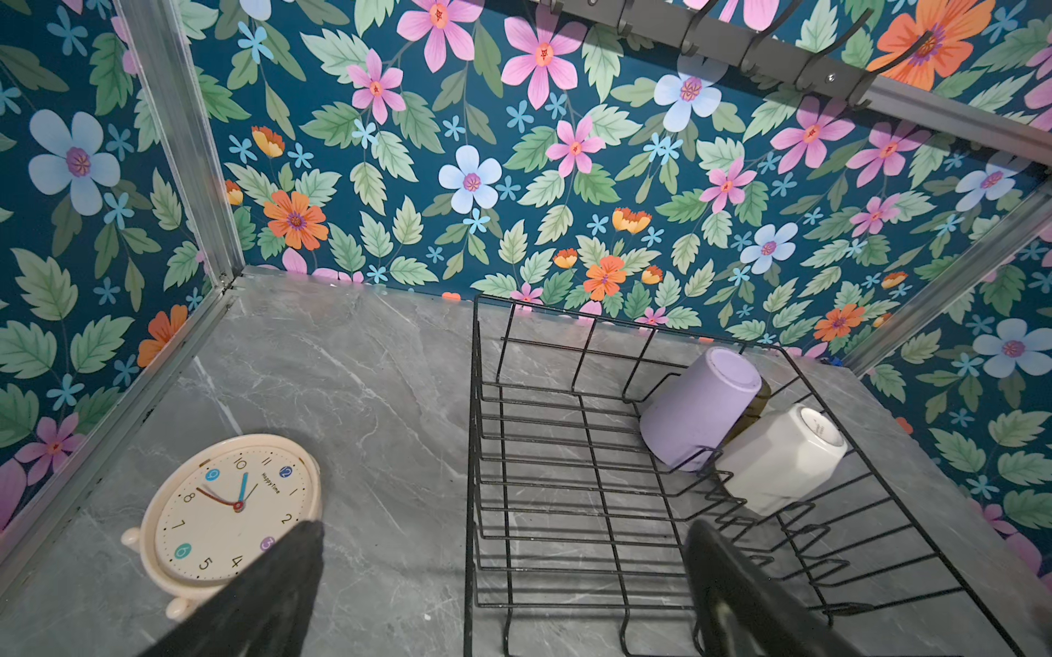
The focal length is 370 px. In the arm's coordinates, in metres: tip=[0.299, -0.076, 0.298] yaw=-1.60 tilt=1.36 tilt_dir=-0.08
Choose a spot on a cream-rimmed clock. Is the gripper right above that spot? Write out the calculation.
Cream-rimmed clock: at (228, 507)
Where the gripper would land: below the image
Offset right in the image ≈ -0.177 m
Offset up in the image ≈ 0.115 m
Image right, in the arm's axes = (cos(yaw), sin(yaw)) = (cos(-1.60), sin(-1.60)) = (-0.029, -1.000)
Image up, in the arm's axes = (-sin(yaw), cos(yaw)) = (1.000, -0.029)
Move = offset right * image right + offset up * image up = -0.177 * (-0.029, -1.000) + 0.115 * (1.000, -0.029) = (0.120, 0.174) m
Target = tip + move = (0.299, -0.076) + (0.120, 0.174) = (0.419, 0.098) m
Distance to move = sqrt(0.120^2 + 0.174^2) = 0.211 m
Lined up (within 0.02 m)? 0.211 >= 0.02, so no
